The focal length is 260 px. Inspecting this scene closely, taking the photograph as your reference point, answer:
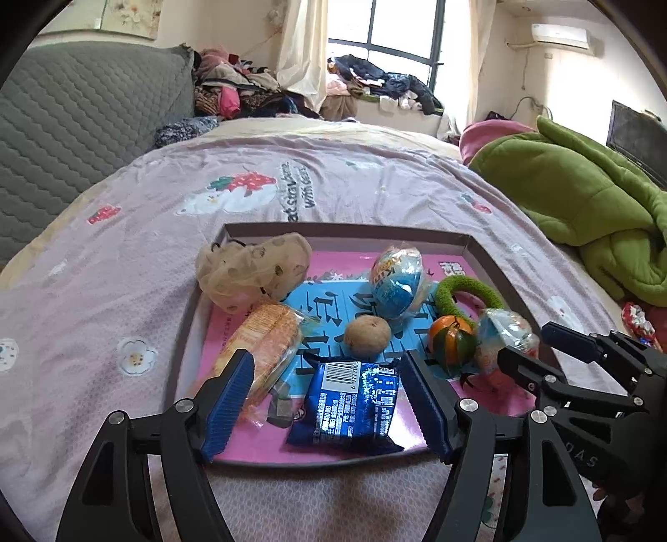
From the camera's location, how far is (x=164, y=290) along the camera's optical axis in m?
0.21

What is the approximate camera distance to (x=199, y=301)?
0.613 ft

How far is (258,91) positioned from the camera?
1318mm

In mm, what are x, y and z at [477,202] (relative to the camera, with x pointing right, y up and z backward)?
(314, 176, -460)

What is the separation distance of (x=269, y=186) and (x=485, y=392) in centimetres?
40.0

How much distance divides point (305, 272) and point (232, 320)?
7.3 cm

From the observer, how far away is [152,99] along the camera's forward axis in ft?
2.24

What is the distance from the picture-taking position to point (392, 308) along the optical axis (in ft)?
0.62

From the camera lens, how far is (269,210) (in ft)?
1.10

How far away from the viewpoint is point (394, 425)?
5.79 inches

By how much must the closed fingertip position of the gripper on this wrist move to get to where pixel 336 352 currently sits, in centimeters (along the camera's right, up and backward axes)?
(0.5, -1.5, -5.8)

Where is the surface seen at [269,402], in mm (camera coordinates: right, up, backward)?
(-39, -76, -153)

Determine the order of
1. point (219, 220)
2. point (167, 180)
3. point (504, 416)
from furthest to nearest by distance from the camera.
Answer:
point (167, 180) > point (219, 220) > point (504, 416)

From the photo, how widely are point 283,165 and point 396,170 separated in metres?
0.25

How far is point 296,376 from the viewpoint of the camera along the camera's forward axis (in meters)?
0.17

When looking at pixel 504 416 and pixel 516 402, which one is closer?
pixel 504 416

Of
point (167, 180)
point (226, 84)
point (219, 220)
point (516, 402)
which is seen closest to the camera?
point (516, 402)

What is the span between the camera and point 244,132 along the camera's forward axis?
87.8cm

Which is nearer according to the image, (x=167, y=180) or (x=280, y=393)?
(x=280, y=393)

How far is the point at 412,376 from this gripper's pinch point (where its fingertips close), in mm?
47

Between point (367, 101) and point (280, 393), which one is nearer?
point (280, 393)

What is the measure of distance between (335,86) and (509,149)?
2.06 m

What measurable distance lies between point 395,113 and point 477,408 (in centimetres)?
285.1

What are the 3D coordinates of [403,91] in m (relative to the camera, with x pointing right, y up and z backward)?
(0.766, 2.003, -2.024)

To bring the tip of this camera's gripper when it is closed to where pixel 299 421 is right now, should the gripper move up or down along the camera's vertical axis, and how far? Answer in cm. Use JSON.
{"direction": "down", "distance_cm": 4.3}

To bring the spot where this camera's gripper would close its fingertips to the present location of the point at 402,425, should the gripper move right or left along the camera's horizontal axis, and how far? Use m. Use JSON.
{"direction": "right", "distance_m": 0.049}

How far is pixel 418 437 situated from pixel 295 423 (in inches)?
3.18
